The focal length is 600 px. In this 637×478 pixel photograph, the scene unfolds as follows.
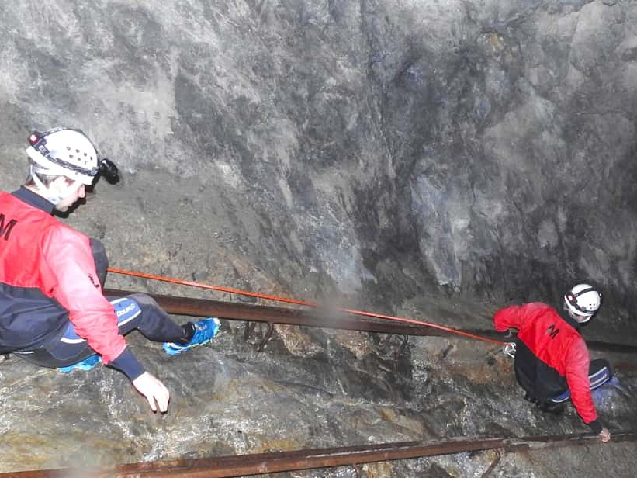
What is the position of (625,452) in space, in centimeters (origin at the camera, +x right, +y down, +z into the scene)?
(349, 243, 669)

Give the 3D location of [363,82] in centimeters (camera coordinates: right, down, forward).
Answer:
(51, -176, 673)

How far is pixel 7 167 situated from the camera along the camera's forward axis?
5211 millimetres

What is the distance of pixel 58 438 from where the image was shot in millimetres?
3854

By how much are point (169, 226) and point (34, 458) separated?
244cm

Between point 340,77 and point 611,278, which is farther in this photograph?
point 611,278

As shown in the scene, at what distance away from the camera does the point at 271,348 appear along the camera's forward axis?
546 cm

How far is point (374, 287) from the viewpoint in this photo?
6.88 metres

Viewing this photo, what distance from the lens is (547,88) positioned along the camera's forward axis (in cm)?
787

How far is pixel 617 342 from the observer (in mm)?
8869

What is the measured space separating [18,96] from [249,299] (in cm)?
282

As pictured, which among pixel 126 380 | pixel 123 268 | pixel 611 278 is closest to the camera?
pixel 126 380

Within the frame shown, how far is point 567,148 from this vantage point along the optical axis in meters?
8.59

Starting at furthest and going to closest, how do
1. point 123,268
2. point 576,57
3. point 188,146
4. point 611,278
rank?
point 611,278
point 576,57
point 188,146
point 123,268

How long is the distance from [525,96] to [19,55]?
596 cm

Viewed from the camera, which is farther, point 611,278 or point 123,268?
point 611,278

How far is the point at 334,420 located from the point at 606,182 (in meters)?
6.48

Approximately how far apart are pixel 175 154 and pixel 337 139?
1789 millimetres

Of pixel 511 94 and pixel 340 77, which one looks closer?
pixel 340 77

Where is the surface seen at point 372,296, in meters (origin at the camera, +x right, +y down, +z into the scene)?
(0.62, 0.66, 6.80)

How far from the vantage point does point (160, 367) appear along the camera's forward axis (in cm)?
462

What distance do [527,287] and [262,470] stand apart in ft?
19.5

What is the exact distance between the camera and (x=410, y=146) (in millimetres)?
7328
